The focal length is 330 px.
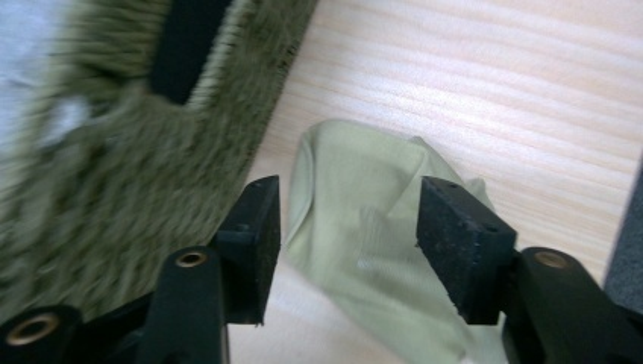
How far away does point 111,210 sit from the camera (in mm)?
94

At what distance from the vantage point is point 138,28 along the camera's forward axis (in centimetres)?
8.1

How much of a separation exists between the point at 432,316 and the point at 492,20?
0.498ft

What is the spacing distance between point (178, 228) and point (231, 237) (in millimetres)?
73

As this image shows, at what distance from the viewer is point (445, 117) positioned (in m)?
0.170

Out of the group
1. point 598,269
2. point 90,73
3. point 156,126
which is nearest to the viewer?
point 90,73

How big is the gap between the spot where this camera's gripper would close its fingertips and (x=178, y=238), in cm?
7.4

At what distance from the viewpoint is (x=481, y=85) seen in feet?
0.555

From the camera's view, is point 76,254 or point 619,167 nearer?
point 76,254

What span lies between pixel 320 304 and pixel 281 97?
0.373 ft

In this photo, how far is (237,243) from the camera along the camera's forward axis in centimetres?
7.1

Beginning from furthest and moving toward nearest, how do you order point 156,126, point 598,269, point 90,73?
point 598,269 > point 156,126 > point 90,73

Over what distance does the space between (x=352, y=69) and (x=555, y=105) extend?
0.341 ft

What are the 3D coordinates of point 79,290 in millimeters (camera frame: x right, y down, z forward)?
(-69, 31, 94)

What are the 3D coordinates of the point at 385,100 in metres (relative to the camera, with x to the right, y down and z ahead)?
(0.035, -0.043, 0.176)

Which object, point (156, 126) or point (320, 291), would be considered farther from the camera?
point (320, 291)

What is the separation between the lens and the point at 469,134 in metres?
0.168

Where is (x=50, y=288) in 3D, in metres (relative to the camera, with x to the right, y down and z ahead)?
(-0.070, 0.028, 0.084)

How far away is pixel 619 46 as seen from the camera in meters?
0.161

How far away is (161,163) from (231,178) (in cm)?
5.7

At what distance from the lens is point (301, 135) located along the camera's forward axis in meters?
0.181

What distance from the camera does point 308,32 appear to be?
18.7 centimetres

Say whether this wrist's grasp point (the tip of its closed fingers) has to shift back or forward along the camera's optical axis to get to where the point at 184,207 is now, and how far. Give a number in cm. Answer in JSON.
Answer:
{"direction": "forward", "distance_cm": 1.9}

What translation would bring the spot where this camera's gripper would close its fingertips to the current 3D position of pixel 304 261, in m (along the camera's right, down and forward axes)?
(-0.017, 0.034, 0.055)

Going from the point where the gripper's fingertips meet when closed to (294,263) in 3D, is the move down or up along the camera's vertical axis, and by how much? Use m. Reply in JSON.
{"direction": "down", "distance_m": 0.036}

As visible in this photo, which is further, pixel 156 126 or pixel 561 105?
pixel 561 105

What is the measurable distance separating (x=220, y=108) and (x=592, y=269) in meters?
0.183
